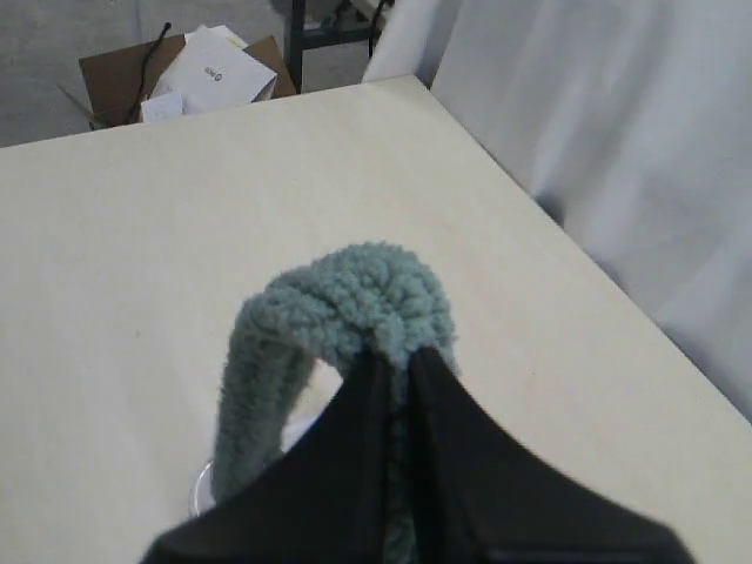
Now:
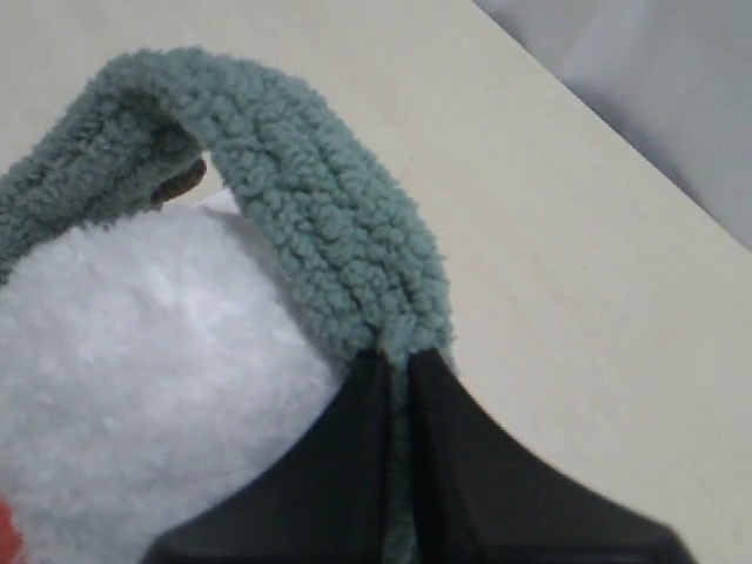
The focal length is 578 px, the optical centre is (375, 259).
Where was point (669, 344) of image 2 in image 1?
out of view
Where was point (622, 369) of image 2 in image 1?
out of view
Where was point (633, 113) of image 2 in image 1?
[718, 361]
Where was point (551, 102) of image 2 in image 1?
[648, 341]
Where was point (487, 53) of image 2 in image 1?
[595, 294]
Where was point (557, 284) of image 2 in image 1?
[651, 501]
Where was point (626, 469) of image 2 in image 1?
out of view
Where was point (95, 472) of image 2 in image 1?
out of view
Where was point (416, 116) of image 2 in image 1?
[538, 340]
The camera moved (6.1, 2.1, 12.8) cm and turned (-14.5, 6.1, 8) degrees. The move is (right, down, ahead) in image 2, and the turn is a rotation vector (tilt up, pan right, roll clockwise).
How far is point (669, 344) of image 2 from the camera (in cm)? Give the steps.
Match in image 1: out of view, so can't triangulate
Depth by eye ≈ 36.1 cm
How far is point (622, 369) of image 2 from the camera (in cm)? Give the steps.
Match in image 1: out of view, so can't triangulate
Depth by eye ≈ 34.6 cm
